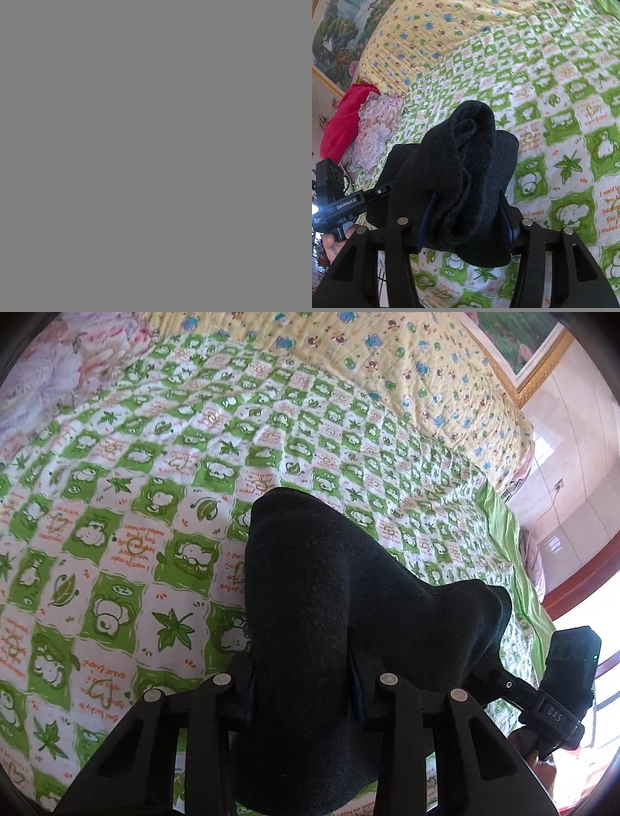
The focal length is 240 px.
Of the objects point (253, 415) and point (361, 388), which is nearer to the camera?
point (253, 415)

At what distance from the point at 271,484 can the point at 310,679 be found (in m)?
0.192

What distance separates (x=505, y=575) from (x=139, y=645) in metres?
0.629

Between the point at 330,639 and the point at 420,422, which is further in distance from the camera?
the point at 420,422

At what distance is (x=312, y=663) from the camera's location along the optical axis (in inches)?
3.29

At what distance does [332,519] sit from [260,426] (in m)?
0.222

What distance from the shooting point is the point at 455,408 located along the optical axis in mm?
428

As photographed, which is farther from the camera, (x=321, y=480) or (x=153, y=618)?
(x=321, y=480)

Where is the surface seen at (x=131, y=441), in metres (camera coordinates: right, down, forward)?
(-0.174, -0.131, 0.164)

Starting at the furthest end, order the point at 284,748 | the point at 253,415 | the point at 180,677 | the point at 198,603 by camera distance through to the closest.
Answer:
the point at 253,415, the point at 198,603, the point at 180,677, the point at 284,748

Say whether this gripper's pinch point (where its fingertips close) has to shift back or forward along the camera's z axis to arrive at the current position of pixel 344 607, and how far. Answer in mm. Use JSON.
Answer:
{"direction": "back", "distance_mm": 26}

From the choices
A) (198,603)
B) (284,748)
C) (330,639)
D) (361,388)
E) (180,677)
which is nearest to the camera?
(284,748)

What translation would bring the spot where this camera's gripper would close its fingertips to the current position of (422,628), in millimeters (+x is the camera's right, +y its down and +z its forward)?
(79, 4, 14)

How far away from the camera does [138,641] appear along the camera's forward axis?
4.24 inches

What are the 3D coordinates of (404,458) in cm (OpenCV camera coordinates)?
(20.5, -23.3, 42.3)

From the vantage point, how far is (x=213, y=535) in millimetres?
169

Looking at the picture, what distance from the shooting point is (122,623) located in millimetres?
107

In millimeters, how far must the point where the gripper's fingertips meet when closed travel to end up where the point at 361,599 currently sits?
38

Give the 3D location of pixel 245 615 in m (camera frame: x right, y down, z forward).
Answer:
(-0.039, 0.028, 0.150)

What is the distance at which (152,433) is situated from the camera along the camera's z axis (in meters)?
0.181

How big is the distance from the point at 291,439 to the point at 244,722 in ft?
1.016

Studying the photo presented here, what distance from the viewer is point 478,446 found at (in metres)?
0.519

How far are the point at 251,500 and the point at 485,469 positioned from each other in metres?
0.813

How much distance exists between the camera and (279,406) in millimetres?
301

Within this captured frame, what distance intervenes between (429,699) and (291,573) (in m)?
0.075

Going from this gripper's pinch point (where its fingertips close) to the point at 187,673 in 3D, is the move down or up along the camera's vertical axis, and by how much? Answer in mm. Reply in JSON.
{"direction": "down", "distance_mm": 22}

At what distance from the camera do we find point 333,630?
0.093 m
